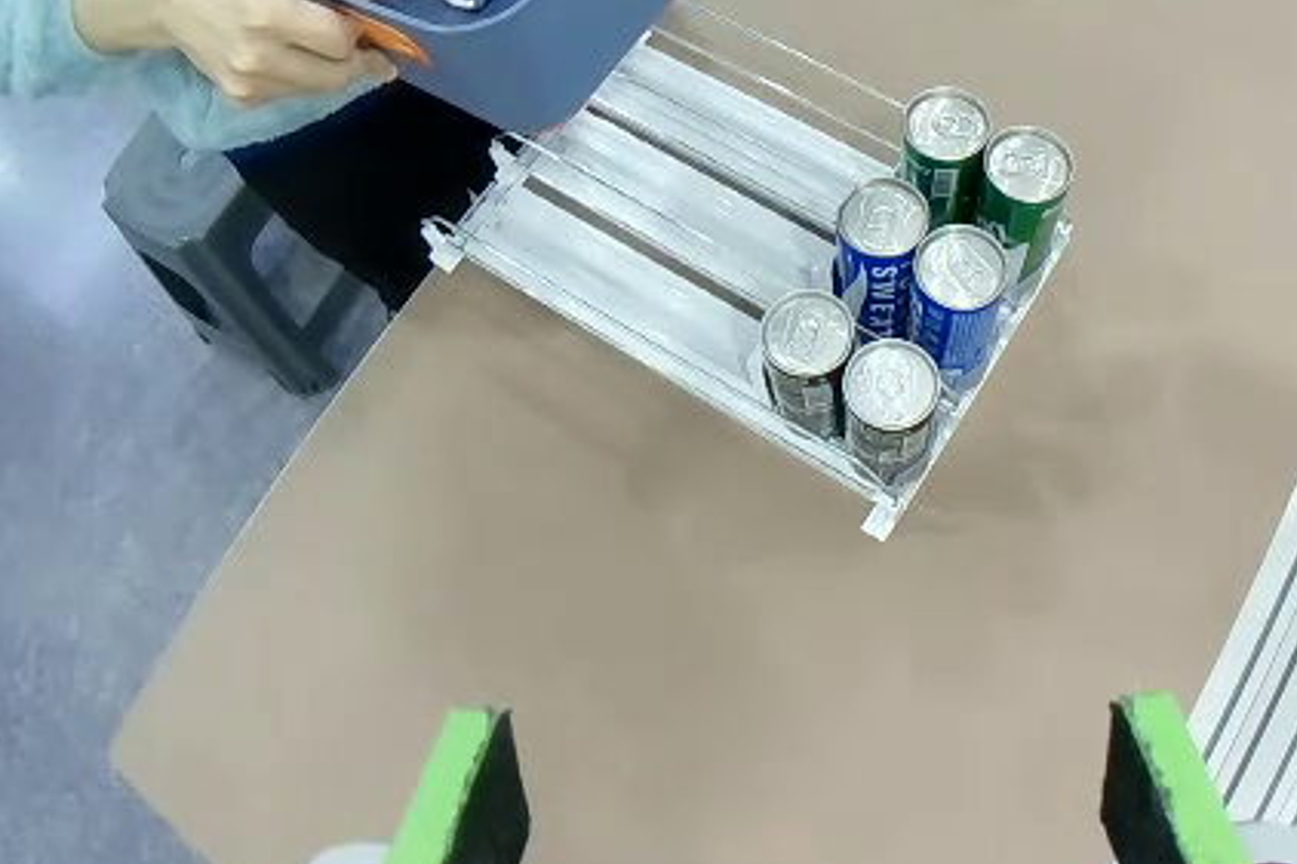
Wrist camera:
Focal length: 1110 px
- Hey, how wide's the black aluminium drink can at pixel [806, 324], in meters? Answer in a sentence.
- The width of the black aluminium drink can at pixel [806, 324] is 0.04 meters.
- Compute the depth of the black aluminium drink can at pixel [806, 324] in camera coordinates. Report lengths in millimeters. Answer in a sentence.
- The range from the camera to the black aluminium drink can at pixel [806, 324] is 602 millimeters.
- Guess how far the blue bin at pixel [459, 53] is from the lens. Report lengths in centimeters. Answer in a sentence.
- The blue bin at pixel [459, 53] lies at roughly 48 centimeters from the camera.
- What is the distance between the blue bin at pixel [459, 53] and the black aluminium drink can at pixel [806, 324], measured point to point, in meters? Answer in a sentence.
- The direct distance between the blue bin at pixel [459, 53] and the black aluminium drink can at pixel [806, 324] works out to 0.23 meters.
